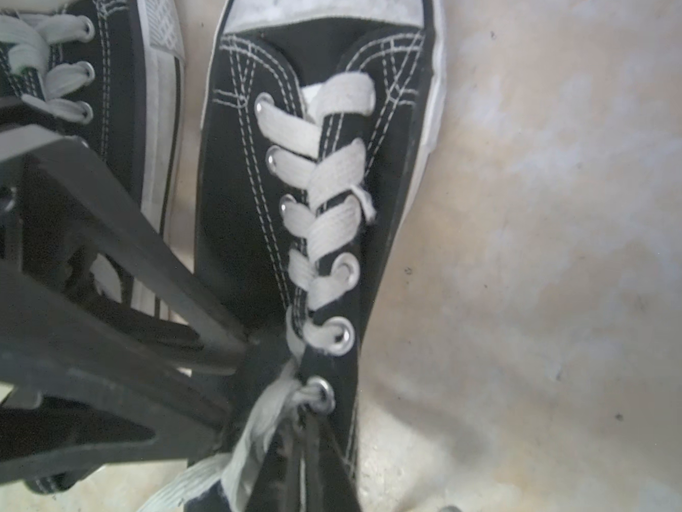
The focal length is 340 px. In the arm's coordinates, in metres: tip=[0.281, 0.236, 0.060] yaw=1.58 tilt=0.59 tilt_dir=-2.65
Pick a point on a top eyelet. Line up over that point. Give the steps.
Top eyelet: pixel (326, 391)
Going straight down, the gripper lands at: (306, 417)
Error right in the picture ≈ 0.007 m
Error up in the picture ≈ 0.009 m
Picture right, in the arm's axes = (cos(yaw), sin(yaw)) = (cos(1.58), sin(1.58)) = (-0.009, 1.000)
Picture up, in the arm's axes = (-sin(yaw), cos(yaw)) = (-1.000, -0.009)
Move = error right × picture right + error up × picture up = 0.007 × (-0.009, 1.000) + 0.009 × (-1.000, -0.009) = (-0.009, 0.007) m
Target = tip + move = (0.281, 0.236) + (-0.009, 0.007) = (0.272, 0.243) m
Distance to move = √((-0.009)² + 0.007²) = 0.011 m
Lined up to begin with (within 0.02 m)? 0.011 < 0.02, so yes
